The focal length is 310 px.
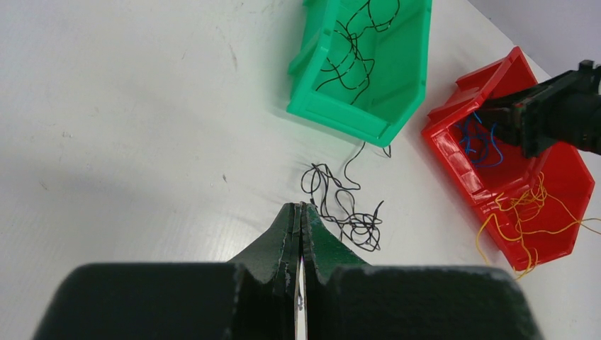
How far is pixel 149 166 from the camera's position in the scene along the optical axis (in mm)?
256

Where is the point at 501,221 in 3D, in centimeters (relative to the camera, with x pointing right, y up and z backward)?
(25.4, -6.2, -39.4)

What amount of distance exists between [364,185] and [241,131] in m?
0.152

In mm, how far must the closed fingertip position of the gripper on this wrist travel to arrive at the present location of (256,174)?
155

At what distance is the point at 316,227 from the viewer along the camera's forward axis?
4.23 inches

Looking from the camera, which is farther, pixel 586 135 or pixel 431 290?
pixel 586 135

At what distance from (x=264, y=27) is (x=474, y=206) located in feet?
1.109

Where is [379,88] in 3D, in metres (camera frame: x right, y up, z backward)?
(0.086, 0.097, -0.355)

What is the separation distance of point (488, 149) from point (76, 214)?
0.500 m

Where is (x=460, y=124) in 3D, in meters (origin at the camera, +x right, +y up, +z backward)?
(0.225, 0.071, -0.442)

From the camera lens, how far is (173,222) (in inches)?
10.13

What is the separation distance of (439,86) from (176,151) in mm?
369

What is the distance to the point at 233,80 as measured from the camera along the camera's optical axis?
0.302 m

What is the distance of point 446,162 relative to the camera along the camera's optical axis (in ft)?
1.262

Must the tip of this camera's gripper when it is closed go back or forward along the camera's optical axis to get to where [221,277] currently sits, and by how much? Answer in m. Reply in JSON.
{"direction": "back", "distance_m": 0.117}

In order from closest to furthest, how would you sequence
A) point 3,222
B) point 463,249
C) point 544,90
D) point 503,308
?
point 503,308 < point 3,222 < point 544,90 < point 463,249

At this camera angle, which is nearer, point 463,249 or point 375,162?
point 375,162

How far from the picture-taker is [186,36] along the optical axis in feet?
0.942

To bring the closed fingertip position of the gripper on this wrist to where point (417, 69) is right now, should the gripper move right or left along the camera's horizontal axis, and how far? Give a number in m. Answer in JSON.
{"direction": "right", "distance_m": 0.115}

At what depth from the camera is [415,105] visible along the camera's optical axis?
0.303 meters

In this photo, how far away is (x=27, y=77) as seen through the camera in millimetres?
228

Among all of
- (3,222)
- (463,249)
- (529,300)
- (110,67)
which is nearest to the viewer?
(3,222)

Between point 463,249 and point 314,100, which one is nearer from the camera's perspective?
point 314,100

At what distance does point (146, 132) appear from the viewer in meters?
0.259

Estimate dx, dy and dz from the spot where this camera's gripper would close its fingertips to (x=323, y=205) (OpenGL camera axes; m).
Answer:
(0.021, -0.016, -0.176)

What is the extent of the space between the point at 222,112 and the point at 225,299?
0.279m

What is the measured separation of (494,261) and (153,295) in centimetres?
50.9
